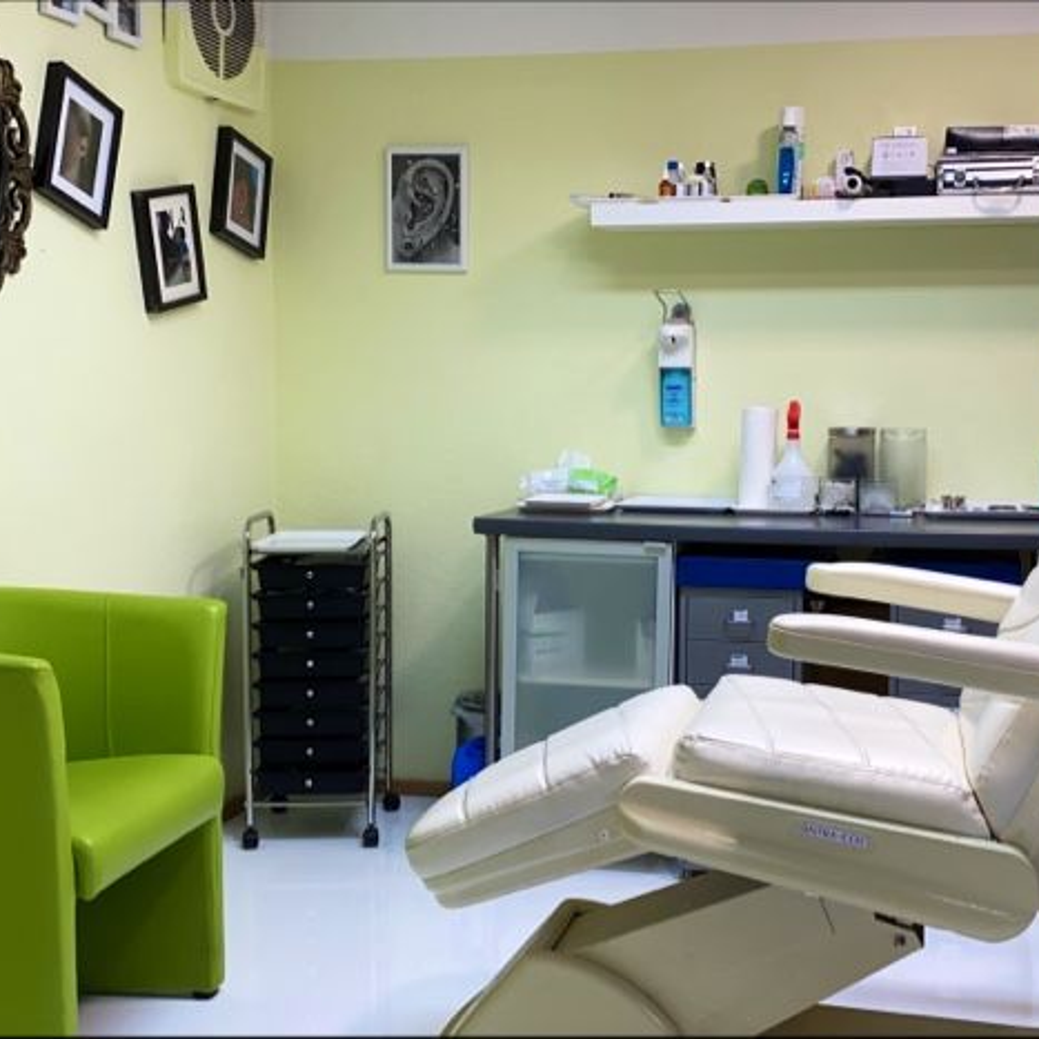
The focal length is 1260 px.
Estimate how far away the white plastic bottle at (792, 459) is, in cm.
358.6
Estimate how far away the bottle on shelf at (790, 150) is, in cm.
353.7
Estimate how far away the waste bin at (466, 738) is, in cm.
372.5
